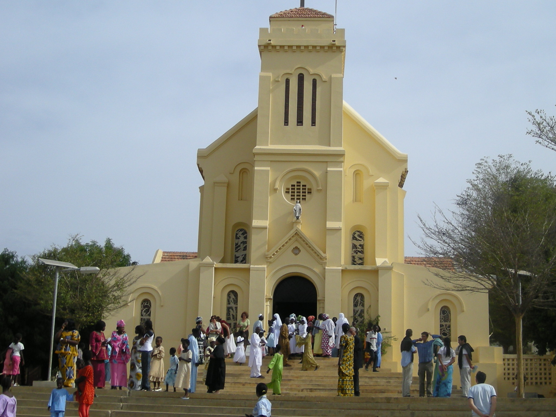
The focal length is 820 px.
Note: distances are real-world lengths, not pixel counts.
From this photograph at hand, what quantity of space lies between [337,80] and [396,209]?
5.67 m

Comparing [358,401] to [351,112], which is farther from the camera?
[351,112]

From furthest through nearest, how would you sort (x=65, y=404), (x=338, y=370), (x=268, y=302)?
1. (x=268, y=302)
2. (x=338, y=370)
3. (x=65, y=404)

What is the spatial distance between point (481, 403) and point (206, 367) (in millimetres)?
12633

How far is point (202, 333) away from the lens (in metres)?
24.0

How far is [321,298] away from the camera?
1195 inches

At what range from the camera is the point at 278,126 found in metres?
32.6

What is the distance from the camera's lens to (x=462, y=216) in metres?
33.3

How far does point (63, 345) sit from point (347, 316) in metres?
16.0

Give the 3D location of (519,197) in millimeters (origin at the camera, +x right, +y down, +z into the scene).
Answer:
(9445, -440, 31765)

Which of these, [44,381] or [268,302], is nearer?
[44,381]

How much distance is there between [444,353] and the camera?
19.4 metres

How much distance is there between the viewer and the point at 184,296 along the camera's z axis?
31.4 m

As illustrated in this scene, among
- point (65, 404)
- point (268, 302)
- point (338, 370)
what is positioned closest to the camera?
point (65, 404)

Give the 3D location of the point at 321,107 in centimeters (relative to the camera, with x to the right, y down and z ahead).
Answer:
(174, -406, 3265)

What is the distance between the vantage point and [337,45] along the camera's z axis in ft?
107

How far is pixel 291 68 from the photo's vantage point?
108ft

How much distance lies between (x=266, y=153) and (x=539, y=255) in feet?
39.4

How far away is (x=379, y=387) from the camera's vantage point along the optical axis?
23.3 metres

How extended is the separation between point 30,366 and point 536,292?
80.2 ft

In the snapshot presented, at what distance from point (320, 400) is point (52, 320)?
8.40 meters

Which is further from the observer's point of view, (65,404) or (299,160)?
(299,160)

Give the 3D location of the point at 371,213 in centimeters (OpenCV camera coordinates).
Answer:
(374, 20, 3262)
